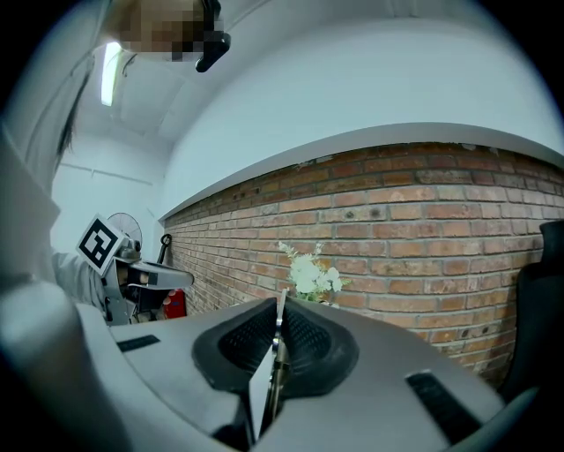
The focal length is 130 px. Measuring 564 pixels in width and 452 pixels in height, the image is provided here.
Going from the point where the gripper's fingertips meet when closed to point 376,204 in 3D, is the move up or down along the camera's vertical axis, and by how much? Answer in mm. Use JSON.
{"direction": "up", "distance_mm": 132}

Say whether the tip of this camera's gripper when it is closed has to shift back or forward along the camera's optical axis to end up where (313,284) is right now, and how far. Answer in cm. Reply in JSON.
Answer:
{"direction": "forward", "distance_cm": 17.9}

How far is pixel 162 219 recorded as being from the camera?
1.78m

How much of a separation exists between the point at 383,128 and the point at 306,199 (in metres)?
0.36

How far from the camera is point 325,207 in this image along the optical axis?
1.569 feet

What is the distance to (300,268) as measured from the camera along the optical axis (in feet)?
1.25

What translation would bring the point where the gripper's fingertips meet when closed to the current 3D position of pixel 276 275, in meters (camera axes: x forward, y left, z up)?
(0.456, 0.016, -0.154)

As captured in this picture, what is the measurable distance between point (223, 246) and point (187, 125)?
2.09 meters

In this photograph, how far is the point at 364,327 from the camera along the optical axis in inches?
2.20

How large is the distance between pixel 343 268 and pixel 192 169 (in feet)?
4.16

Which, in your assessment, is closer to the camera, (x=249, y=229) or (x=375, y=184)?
(x=375, y=184)

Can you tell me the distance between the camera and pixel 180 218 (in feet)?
4.58

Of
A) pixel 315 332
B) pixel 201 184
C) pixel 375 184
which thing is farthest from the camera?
pixel 201 184

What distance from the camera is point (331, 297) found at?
424 millimetres

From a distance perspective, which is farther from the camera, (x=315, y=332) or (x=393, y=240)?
(x=393, y=240)

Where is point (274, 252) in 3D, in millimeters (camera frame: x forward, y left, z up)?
(582, 31, -108)

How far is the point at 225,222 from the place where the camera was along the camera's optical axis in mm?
824

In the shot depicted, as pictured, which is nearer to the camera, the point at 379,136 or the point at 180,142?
the point at 379,136

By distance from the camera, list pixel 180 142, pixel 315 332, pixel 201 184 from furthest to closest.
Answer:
pixel 180 142
pixel 201 184
pixel 315 332

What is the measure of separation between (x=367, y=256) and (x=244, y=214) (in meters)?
0.61

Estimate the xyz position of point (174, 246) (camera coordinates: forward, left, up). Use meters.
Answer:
(1.489, 1.433, -0.244)

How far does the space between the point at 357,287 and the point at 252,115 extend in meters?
0.91

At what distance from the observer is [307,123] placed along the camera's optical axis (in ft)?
1.28

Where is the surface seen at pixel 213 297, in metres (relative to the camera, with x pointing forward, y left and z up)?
(0.828, 0.482, -0.487)

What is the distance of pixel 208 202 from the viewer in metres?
0.99

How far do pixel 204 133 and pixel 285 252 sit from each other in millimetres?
1226

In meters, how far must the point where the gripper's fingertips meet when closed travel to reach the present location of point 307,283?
0.21
